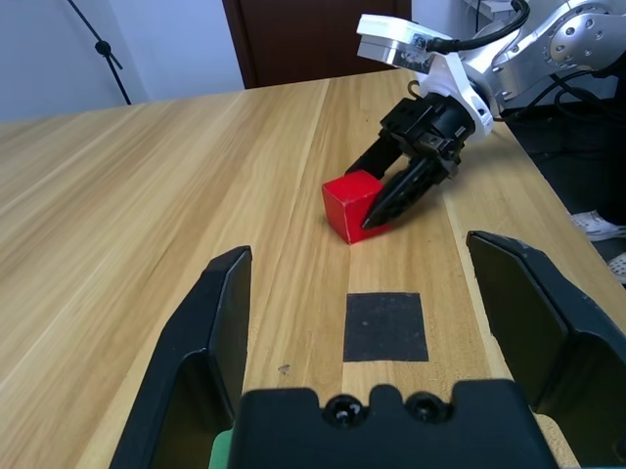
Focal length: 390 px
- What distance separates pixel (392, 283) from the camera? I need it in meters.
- about 0.274 meters
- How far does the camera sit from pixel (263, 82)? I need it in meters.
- about 1.820 meters
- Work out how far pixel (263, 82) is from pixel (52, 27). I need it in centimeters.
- about 83.3 centimeters
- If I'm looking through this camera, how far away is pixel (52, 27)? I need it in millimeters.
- about 1390 millimeters
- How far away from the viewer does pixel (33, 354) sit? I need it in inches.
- about 10.5 inches
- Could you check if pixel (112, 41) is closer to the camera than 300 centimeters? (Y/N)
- Y
